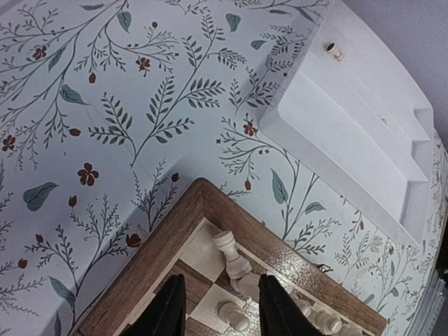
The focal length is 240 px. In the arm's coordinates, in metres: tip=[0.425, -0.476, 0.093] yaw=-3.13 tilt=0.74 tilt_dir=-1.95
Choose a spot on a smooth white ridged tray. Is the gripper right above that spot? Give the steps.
Smooth white ridged tray: pixel (352, 117)
Going straight down, the gripper lands at: (193, 262)
Error right in the picture ≈ 0.197 m
Error up in the picture ≈ 0.145 m
Picture right, in the arm's axes = (cos(yaw), sin(yaw)) = (cos(-3.13), sin(-3.13)) = (-1.000, -0.012)
Picture up, in the arm's axes = (-sin(yaw), cos(yaw)) = (0.012, -1.000)
Move = error right · picture right + error up · picture up = 0.197 · (-1.000, -0.012) + 0.145 · (0.012, -1.000) = (-0.195, -0.147) m
Target = tip + move = (0.425, -0.476) + (-0.195, -0.147) = (0.230, -0.623) m
Length of the move = √((-0.195)² + (-0.147)²) = 0.244 m
Lined up (within 0.02 m)? 0.244 ≥ 0.02, so no
